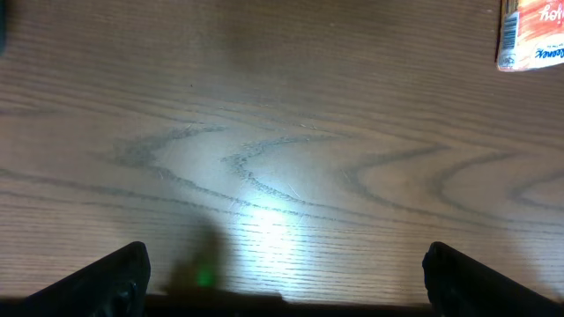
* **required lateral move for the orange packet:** right
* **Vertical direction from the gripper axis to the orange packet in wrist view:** up
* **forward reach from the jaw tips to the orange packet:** 19 centimeters
